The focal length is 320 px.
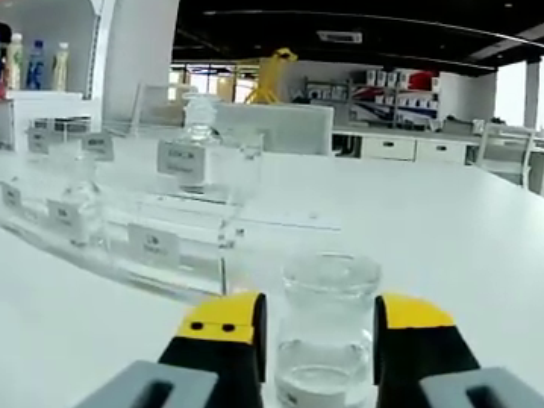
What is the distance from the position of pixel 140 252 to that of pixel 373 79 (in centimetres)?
516.2

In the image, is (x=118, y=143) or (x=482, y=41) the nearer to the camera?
(x=118, y=143)

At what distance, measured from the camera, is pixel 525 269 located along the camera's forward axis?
0.850 ft

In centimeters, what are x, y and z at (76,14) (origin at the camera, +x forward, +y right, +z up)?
(86.7, -76.9, 63.5)

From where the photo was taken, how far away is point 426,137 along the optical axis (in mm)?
2210

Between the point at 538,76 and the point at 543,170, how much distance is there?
126.49 inches

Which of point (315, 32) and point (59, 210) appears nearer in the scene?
point (59, 210)

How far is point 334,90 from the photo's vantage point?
4.882 meters

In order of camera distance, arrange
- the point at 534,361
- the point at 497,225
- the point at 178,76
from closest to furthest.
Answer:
the point at 534,361, the point at 497,225, the point at 178,76

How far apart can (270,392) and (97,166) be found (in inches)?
10.04

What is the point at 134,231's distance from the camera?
9.99 inches

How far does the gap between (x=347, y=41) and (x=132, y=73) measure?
343.9cm

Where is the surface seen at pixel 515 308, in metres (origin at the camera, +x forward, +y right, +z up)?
(0.201, 0.196, -0.101)

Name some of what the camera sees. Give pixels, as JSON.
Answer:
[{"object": "clear reagent rack", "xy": [138, 210]}, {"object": "small clear reagent bottle", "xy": [325, 335]}]

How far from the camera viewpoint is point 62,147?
0.317 m

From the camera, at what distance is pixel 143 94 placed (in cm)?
177.7

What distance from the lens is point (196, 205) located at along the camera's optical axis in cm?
26.6

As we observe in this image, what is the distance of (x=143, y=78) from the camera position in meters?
2.971
